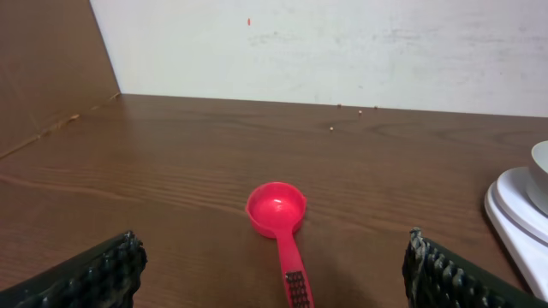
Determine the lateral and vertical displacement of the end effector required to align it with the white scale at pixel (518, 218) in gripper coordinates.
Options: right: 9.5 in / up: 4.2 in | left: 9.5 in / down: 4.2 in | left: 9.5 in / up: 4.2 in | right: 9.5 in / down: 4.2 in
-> right: 9.5 in / down: 4.2 in
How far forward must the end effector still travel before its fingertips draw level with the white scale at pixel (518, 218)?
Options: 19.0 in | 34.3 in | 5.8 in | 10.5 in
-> 5.8 in
